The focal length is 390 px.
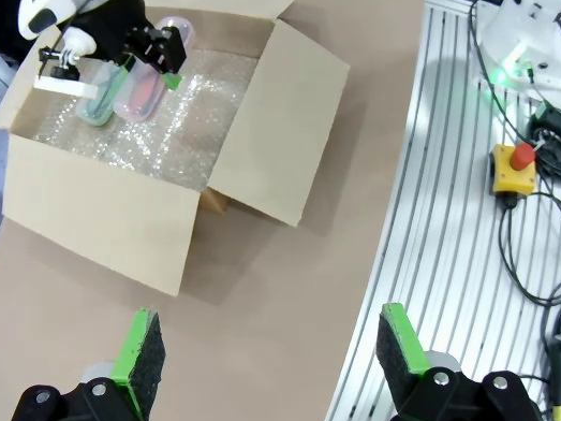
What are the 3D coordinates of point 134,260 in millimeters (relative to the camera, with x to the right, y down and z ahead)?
(-177, 61, 447)

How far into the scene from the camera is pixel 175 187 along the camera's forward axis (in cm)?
42.6

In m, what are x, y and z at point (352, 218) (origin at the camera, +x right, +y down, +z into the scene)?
(0.094, 0.010, 0.500)

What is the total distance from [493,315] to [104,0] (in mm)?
712

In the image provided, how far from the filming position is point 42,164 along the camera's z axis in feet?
1.542

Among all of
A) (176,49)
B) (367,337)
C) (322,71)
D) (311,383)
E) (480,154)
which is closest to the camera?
(176,49)

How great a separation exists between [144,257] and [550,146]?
2.428 ft

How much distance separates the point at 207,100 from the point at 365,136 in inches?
9.25

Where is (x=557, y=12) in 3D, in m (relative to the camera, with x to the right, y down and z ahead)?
(0.507, -0.356, 0.508)

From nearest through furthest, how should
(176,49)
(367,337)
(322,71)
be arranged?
(176,49) → (322,71) → (367,337)

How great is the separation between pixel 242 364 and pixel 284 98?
336 mm

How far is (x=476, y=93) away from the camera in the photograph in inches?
27.21

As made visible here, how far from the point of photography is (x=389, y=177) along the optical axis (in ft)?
1.669

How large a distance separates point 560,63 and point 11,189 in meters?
1.035

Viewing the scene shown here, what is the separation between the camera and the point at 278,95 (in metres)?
0.456

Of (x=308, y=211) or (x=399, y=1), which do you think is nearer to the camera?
(x=308, y=211)

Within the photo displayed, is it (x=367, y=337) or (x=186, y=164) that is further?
(x=367, y=337)

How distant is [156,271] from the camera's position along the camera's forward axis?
17.40 inches

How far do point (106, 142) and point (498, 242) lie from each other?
67.8 cm

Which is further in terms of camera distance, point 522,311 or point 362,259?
point 522,311

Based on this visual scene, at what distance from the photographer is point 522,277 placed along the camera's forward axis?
1.938ft

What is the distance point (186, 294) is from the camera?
1.625ft

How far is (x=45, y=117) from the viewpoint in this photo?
1.809ft
